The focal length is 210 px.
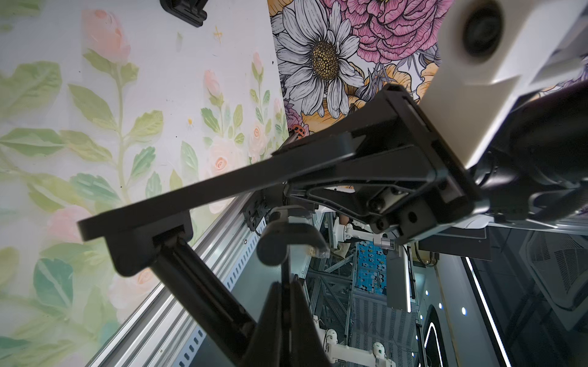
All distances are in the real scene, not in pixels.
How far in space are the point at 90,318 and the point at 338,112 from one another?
0.706m

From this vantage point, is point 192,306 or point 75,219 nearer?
point 192,306

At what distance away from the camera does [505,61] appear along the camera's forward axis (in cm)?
7.7

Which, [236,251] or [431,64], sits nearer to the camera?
[236,251]

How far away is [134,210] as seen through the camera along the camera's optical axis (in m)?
0.083

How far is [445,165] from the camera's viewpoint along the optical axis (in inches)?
4.88

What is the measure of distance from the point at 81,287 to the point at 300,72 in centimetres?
68.4

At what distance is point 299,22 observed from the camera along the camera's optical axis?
610 millimetres

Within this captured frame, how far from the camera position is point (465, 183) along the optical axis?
0.378ft

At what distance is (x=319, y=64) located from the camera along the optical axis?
0.648m

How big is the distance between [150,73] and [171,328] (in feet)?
1.126

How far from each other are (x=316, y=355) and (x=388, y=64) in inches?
27.23

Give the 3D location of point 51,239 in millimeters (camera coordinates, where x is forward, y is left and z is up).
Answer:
(191, 219, -54)

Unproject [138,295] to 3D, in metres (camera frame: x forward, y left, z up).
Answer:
(0.264, 0.191, -0.142)

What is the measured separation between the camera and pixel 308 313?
0.075 metres

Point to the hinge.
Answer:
(223, 187)

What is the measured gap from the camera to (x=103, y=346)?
0.232 meters

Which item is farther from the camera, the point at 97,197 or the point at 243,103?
the point at 243,103
